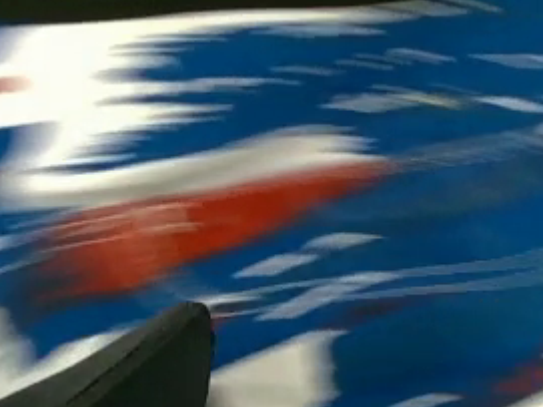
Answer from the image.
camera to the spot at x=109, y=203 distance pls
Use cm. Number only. 22.9
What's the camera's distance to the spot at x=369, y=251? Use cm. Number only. 22.3
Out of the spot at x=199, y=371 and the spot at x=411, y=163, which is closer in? spot at x=199, y=371
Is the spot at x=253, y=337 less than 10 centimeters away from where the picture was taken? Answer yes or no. No
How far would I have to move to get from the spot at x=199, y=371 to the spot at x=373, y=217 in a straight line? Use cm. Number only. 9.0
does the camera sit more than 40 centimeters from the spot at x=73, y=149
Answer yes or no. No
